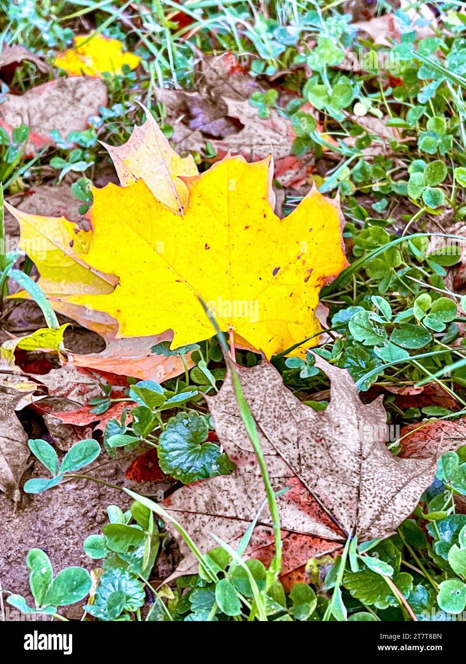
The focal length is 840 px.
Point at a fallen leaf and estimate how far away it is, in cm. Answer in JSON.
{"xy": [221, 258], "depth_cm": 31.2}
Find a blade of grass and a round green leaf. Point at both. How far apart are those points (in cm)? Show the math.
Blade of grass: at (257, 449), depth ≈ 25.0 cm
Round green leaf: at (190, 450), depth ≈ 28.1 cm
Offset in the image plane ≈ 2.2 cm
Depth offset = 28.1 − 25.0 = 3.1 cm
Distance = √(offset in the image plane² + depth offset²) = √(2.2² + 3.1²) = 3.8 cm
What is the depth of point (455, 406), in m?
0.304
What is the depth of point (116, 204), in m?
0.315
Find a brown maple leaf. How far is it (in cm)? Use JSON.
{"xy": [305, 465], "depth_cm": 26.9}
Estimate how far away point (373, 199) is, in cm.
37.4
